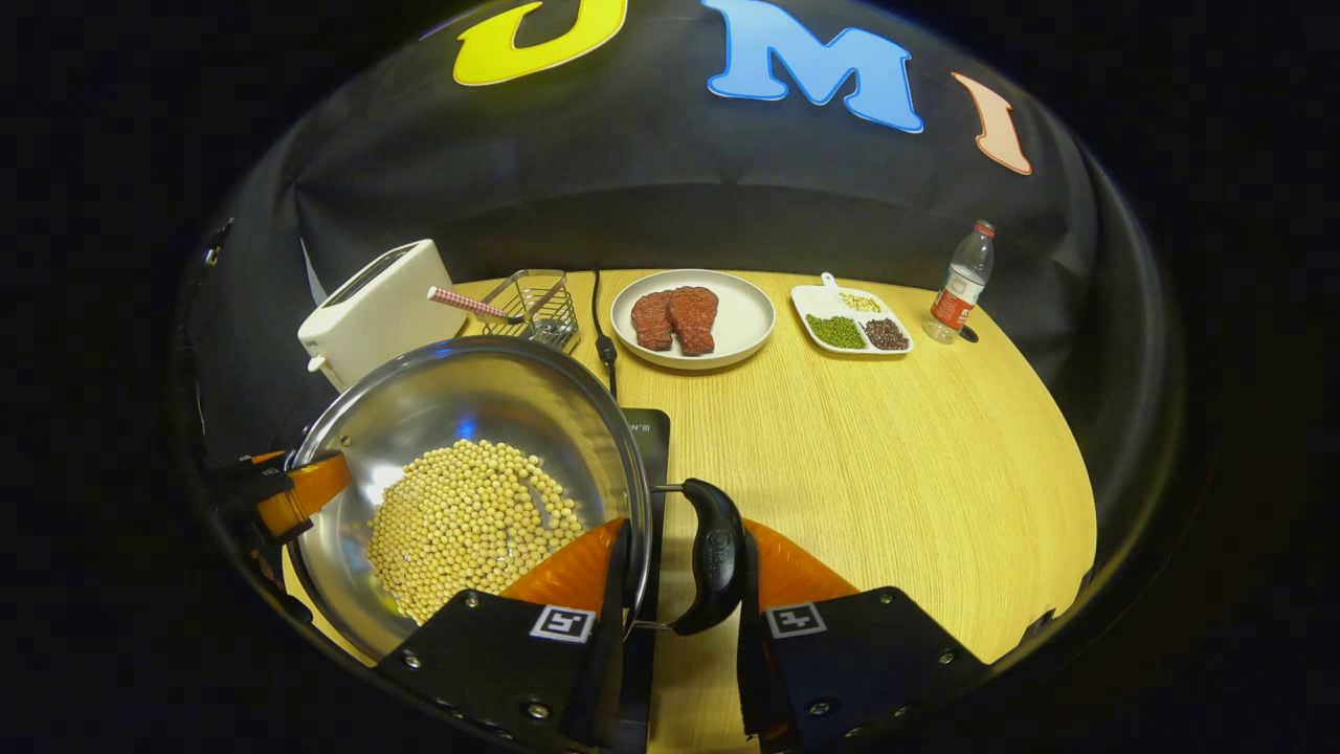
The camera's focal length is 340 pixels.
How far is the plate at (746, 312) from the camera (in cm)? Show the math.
Real size ≈ 20.9 cm
Edges: (610, 319), (775, 319)
Apparent size = 775 − 610 = 165 px
Distance = focal length × real size / apparent size = 340 × 20.9 / 165 = 43.1 cm
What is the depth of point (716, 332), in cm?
41.5
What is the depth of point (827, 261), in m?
0.495
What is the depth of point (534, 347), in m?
0.198
